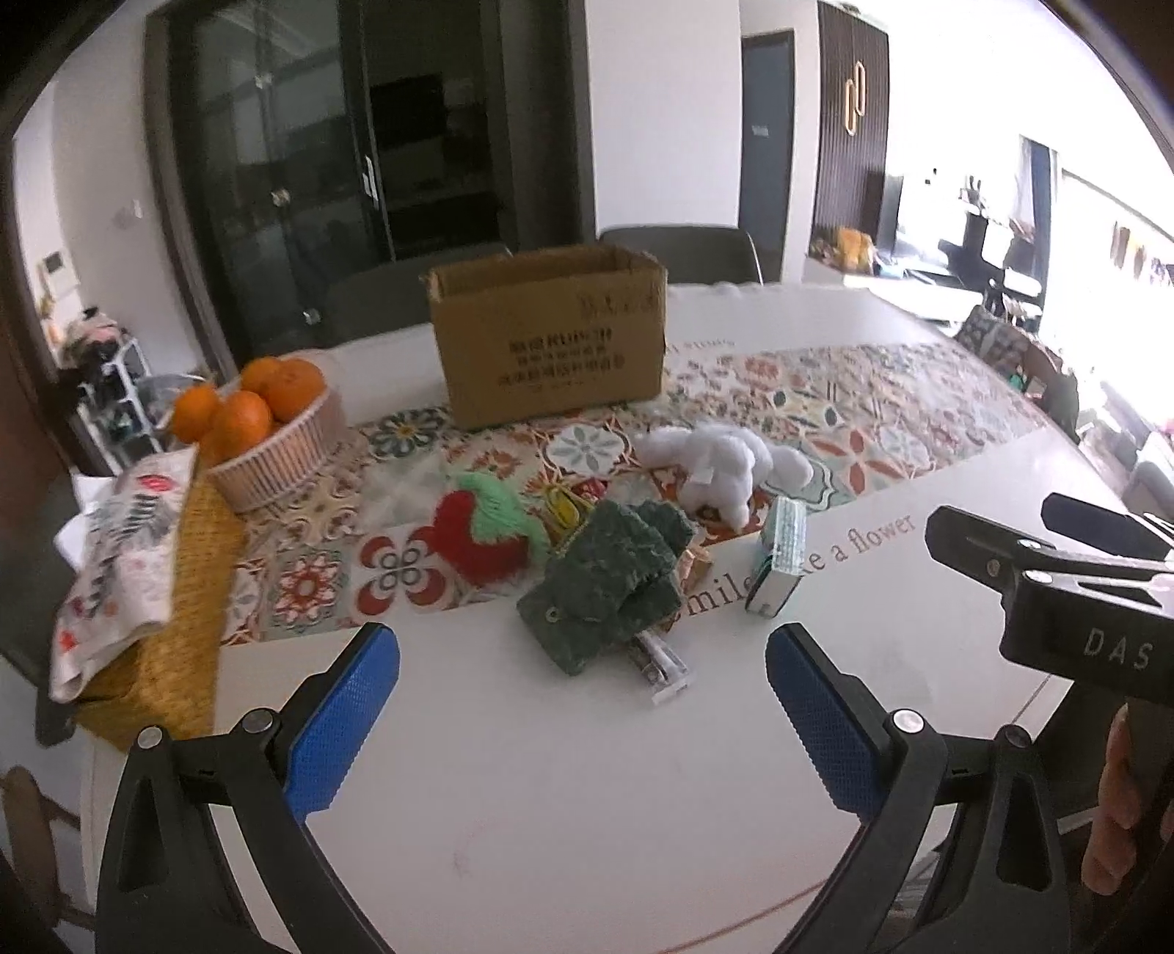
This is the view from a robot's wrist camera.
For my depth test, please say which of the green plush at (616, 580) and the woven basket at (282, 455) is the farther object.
The woven basket.
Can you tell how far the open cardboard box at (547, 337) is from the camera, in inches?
Roughly 16.4 inches.
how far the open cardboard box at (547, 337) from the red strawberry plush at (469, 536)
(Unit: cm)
Roughly 22.0 centimetres.
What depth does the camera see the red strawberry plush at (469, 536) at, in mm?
Roughly 297 millimetres.
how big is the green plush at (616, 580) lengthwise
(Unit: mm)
Roughly 127 millimetres.
